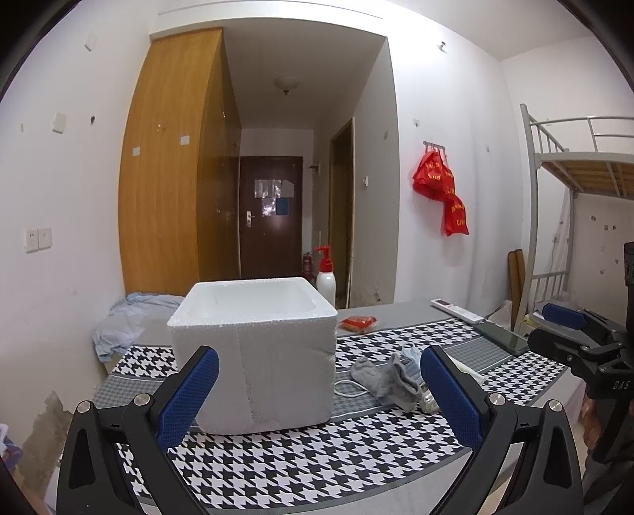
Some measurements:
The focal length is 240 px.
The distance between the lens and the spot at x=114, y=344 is 85.3 cm.
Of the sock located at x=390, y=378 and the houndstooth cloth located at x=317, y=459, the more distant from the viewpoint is the sock.
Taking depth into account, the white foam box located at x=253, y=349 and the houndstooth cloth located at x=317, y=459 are 15.3 cm apart.
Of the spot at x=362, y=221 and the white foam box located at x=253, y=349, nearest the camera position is the white foam box located at x=253, y=349.
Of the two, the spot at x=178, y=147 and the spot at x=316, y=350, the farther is the spot at x=178, y=147.
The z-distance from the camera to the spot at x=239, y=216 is 371.1 cm.
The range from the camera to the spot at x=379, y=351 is 47.4 cm.
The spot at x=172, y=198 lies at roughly 124.0 cm from the camera.
